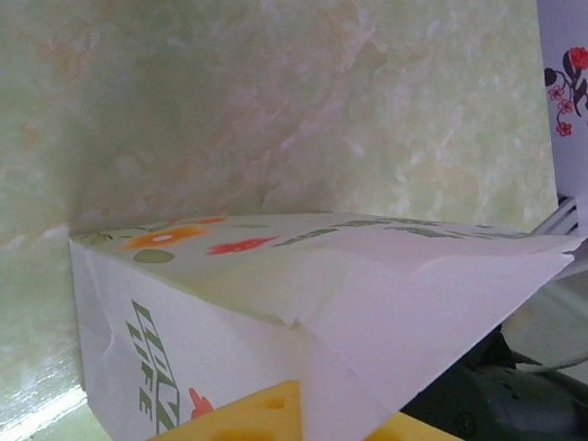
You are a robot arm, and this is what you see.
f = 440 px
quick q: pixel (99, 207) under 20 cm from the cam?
Nope.
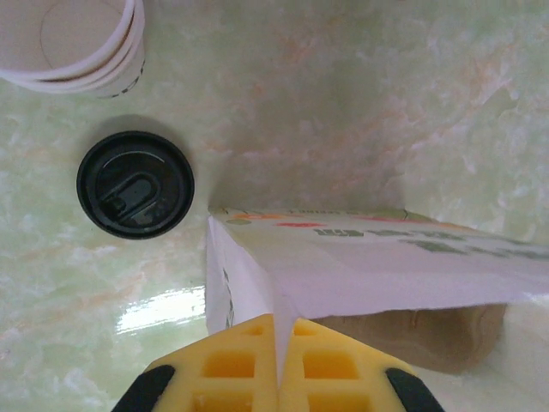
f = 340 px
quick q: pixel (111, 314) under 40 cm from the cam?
Yep.
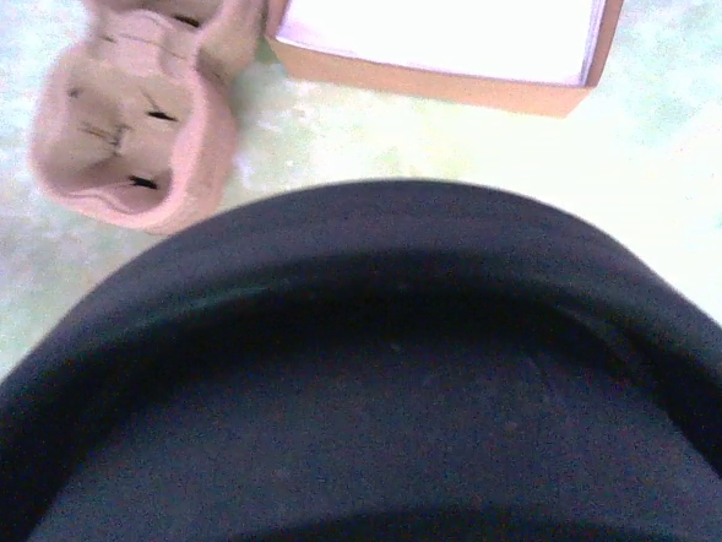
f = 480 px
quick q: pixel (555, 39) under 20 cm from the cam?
Nope.
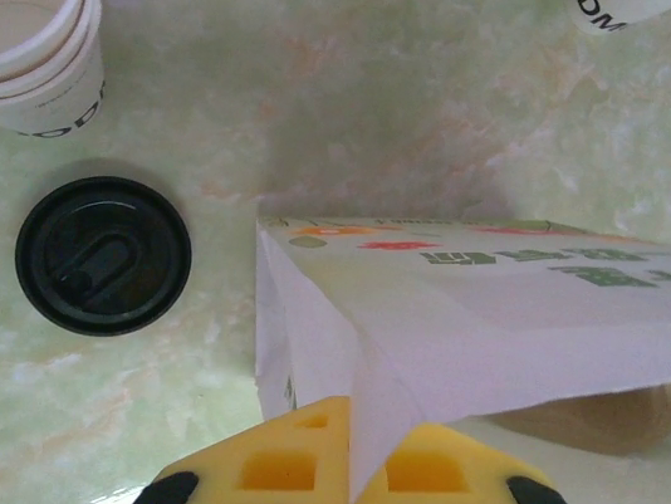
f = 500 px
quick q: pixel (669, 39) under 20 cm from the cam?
Nope.
